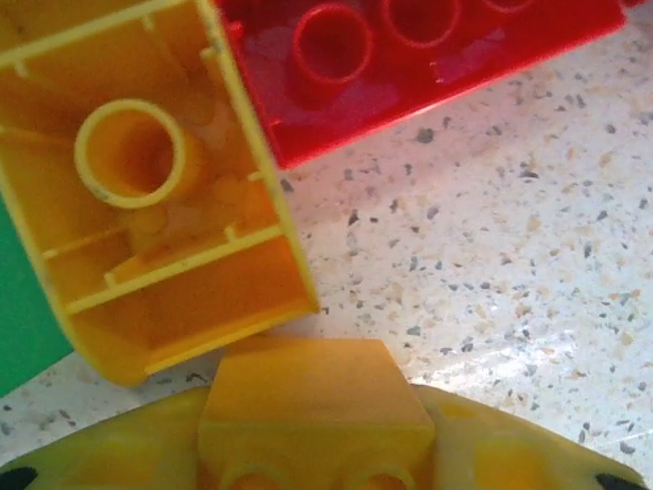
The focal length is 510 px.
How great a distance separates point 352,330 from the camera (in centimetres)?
11.0

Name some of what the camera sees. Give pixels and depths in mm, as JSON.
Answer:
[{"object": "small yellow brick", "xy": [312, 419], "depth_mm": 68}]

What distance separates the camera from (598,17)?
0.281 feet

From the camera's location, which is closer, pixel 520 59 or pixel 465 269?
pixel 520 59

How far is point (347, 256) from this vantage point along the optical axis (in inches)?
4.26

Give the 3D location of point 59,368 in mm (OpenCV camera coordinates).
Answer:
(-55, 25, 103)

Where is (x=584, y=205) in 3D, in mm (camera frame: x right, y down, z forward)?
(56, -9, 114)

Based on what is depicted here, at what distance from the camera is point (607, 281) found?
11.7 centimetres

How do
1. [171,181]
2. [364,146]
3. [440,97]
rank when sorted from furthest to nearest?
[364,146], [440,97], [171,181]

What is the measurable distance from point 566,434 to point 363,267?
0.203 ft

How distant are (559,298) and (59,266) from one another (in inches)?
3.96

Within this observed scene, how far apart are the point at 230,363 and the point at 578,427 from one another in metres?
0.08

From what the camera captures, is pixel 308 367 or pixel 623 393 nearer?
pixel 308 367

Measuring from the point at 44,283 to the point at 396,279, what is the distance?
0.07 m

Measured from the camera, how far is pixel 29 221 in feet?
0.20

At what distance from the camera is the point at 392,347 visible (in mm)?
112

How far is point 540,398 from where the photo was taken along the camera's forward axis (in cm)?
11.8

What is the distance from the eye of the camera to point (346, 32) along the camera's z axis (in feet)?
0.29
